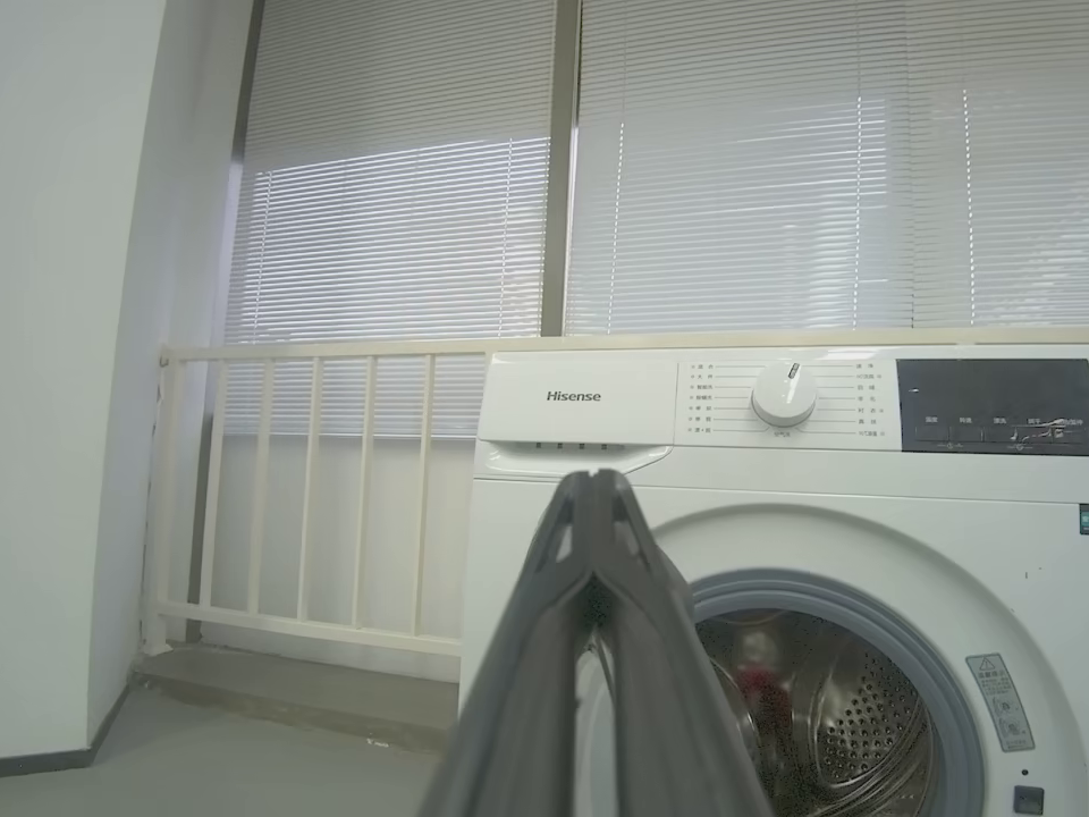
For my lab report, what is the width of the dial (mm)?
54 millimeters

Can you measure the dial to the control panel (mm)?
173 millimeters

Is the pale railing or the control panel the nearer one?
the control panel

